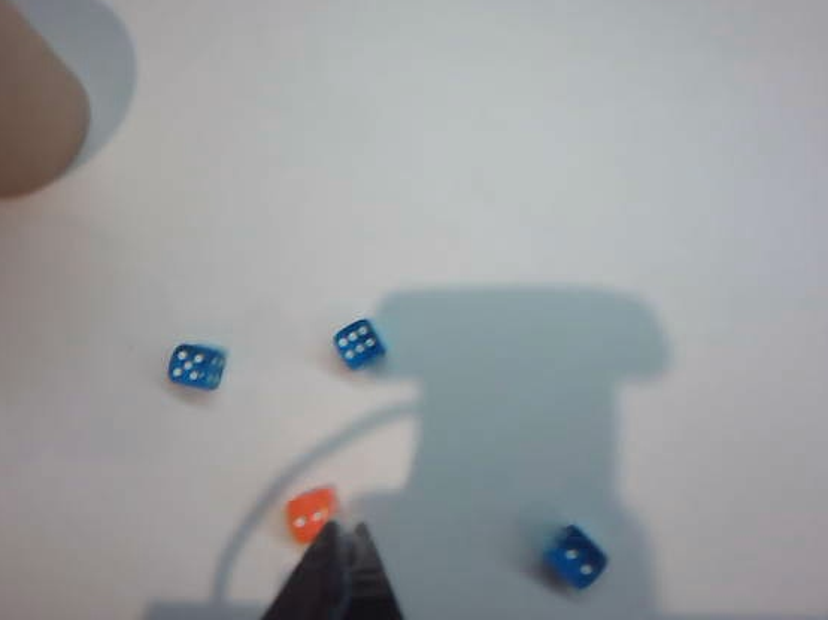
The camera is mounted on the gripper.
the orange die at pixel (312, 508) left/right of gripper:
Left
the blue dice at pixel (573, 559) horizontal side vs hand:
Right
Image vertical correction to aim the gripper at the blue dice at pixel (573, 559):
Down
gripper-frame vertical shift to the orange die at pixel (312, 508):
2.8 inches down
